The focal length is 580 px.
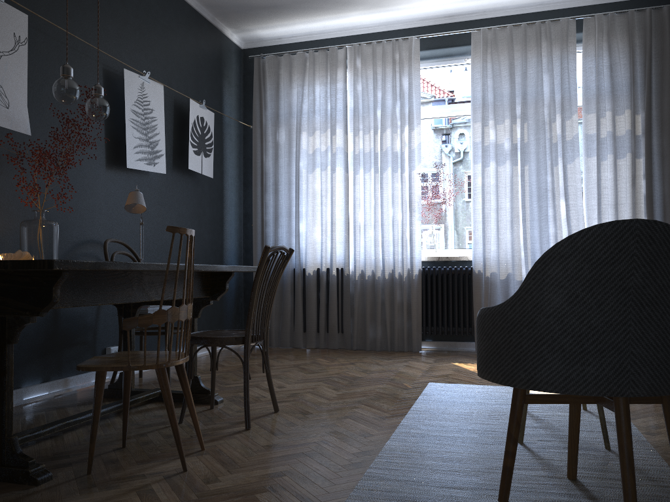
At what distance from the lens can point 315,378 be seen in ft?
12.5

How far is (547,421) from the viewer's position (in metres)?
2.64

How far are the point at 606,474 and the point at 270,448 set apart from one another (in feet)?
3.93

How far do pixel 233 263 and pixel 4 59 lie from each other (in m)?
2.93

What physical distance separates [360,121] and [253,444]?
3606mm

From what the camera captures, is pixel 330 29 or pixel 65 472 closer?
pixel 65 472

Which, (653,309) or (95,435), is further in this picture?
(95,435)

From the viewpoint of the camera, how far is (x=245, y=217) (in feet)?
18.9

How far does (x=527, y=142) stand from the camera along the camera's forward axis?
4814 mm

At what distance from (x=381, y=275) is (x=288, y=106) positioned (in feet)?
5.97

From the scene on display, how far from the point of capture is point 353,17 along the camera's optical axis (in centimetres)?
523

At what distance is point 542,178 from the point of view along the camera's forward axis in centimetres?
476

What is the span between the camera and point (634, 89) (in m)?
4.59

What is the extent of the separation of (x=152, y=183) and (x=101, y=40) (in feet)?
3.37

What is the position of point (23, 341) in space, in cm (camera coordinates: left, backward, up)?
(168, -313, -44)

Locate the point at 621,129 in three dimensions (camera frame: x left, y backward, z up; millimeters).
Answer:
(-2283, -4616, 1045)

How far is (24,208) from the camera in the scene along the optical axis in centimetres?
315

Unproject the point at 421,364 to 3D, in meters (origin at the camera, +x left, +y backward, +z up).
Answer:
(-0.65, -4.36, -0.78)

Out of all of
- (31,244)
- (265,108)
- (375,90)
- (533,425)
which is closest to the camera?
(533,425)

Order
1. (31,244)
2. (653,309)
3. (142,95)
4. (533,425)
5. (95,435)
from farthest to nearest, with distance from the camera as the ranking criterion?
1. (142,95)
2. (31,244)
3. (533,425)
4. (95,435)
5. (653,309)

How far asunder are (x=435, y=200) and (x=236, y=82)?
89.0 inches

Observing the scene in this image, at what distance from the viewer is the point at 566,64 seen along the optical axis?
15.5 ft

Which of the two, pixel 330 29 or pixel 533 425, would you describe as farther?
pixel 330 29
